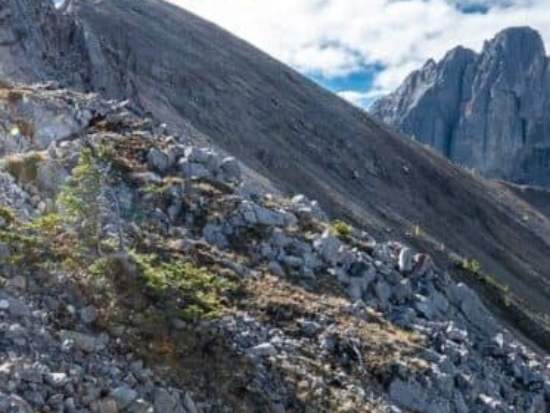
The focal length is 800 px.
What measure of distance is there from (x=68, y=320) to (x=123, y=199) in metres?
6.08

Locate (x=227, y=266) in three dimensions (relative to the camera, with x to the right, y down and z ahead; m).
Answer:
(-1.22, 1.51, 20.23)

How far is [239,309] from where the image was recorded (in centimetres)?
1855

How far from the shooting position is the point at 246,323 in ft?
59.2

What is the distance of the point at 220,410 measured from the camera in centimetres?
1561

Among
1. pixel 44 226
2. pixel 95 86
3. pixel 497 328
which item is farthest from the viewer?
pixel 95 86

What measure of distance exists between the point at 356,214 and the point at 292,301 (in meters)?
59.5

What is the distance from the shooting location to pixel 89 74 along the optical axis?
52.1 metres

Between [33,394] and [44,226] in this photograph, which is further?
[44,226]

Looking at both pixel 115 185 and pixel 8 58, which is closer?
pixel 115 185

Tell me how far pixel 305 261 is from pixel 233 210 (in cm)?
251

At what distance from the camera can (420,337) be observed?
20961 mm

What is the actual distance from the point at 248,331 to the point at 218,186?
7091 millimetres

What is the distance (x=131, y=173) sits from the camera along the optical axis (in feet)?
75.3

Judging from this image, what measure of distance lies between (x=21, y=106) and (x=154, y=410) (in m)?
14.7

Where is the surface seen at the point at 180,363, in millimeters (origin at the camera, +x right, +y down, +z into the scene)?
(-1940, 3232, 16208)

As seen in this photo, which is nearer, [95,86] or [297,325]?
[297,325]

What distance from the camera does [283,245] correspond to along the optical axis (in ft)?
72.7

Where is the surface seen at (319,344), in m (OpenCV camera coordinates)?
(0.95, 3.14, 18.43)

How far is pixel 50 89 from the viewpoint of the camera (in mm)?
30056

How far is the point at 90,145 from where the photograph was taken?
78.5 feet

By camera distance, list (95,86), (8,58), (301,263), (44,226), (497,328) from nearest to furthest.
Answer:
1. (44,226)
2. (301,263)
3. (497,328)
4. (8,58)
5. (95,86)

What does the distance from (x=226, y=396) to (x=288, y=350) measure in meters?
2.24
